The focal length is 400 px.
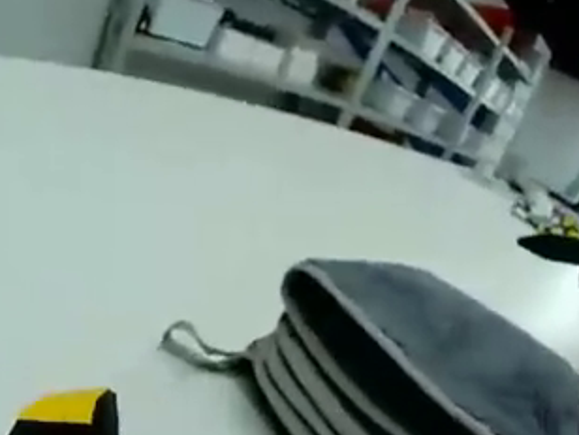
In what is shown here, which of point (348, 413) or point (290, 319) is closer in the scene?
point (348, 413)

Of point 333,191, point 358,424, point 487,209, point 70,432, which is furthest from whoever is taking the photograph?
point 487,209

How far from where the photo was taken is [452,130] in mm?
3853

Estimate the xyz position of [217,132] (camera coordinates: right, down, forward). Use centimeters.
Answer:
(-10.8, -12.3, 57.1)

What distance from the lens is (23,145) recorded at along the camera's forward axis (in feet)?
0.998

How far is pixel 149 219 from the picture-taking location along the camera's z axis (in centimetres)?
29.5

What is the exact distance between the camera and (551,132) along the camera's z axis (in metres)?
4.942

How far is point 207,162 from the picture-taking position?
0.452m

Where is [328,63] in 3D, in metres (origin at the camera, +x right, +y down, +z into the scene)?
(0.287, -1.247, 3.053)

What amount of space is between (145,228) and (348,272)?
163 millimetres

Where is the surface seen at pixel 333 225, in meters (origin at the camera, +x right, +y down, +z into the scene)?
(0.048, 0.008, 0.431)

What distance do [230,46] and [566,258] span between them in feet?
7.262

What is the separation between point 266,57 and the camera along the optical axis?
7.636 feet

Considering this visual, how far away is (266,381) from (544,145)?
6247 mm

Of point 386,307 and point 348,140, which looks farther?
point 348,140

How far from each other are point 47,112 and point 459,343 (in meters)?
0.466

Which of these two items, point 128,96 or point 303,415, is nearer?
point 303,415

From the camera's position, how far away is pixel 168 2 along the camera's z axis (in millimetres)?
1765

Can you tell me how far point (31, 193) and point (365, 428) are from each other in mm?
270

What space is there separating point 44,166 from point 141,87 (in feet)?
1.345

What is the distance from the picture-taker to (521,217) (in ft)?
3.521

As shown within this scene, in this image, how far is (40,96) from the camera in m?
0.426

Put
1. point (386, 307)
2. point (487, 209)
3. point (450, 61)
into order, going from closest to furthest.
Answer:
point (386, 307), point (487, 209), point (450, 61)
